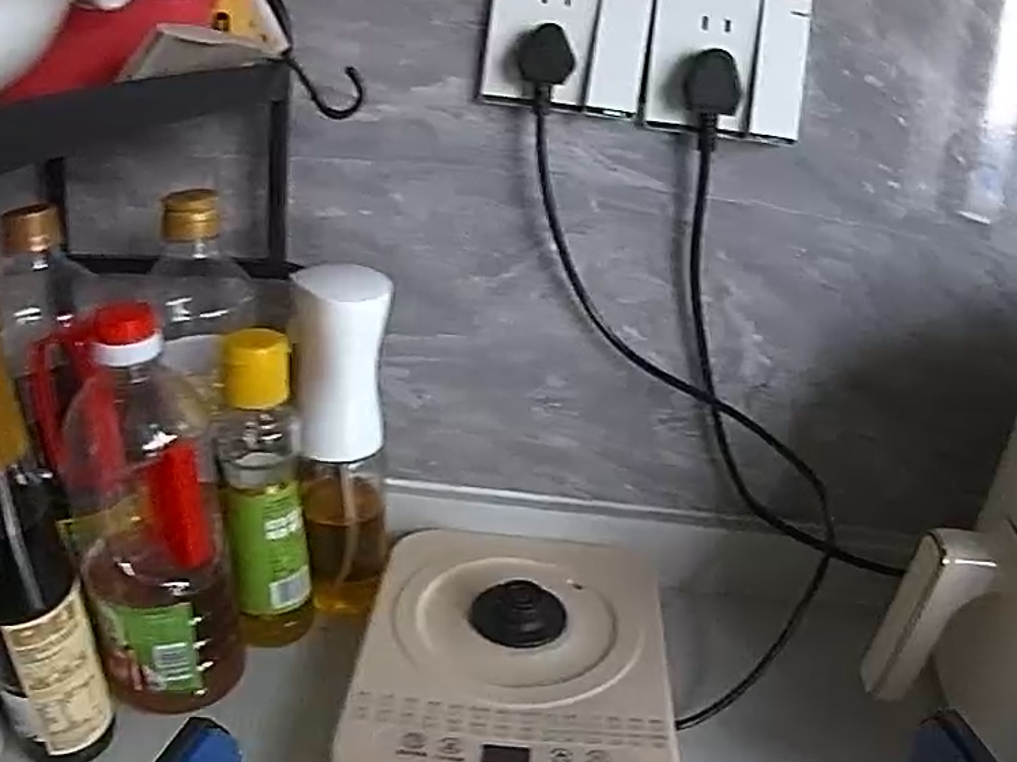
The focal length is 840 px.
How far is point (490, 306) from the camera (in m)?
0.494
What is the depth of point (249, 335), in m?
0.400
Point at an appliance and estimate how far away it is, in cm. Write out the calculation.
Pixel: (505, 701)
Opposite edges: (356, 669), (670, 700)
Span in pixels = sqrt((670 - 356)^2 + (700 - 669)^2) = 316 px
Actual span: about 16.9 cm
Distance from the camera = focal length * actual span / span in pixels = 840 * 16.9 / 316 = 44.9 cm
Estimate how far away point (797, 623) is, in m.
0.552
